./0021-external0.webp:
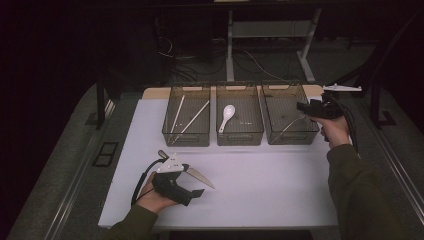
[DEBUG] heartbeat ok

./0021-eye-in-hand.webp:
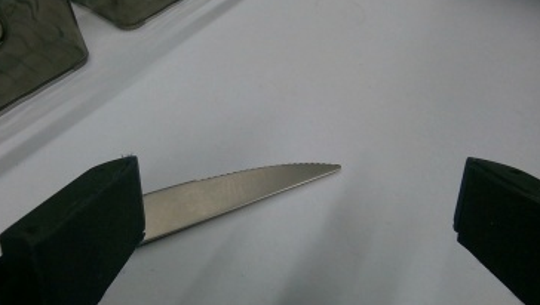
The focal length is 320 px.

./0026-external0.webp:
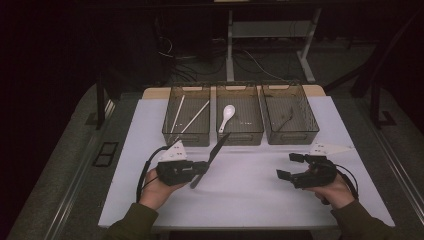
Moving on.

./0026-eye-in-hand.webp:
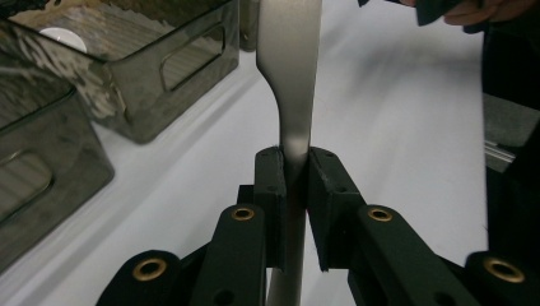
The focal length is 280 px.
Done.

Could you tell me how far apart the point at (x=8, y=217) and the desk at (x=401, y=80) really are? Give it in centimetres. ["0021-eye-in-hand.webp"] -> 23
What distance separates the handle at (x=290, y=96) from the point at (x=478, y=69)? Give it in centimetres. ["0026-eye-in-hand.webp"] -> 39
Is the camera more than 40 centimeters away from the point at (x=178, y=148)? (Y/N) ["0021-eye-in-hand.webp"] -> N.
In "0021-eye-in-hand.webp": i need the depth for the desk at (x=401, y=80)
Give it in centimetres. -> 22
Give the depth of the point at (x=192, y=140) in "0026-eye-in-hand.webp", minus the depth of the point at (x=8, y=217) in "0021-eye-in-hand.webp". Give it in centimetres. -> 10
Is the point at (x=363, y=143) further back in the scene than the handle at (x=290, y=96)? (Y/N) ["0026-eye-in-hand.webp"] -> Y.
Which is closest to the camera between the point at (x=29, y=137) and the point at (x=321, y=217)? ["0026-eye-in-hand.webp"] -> point at (x=321, y=217)
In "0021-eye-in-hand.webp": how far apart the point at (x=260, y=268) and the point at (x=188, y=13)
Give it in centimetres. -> 18
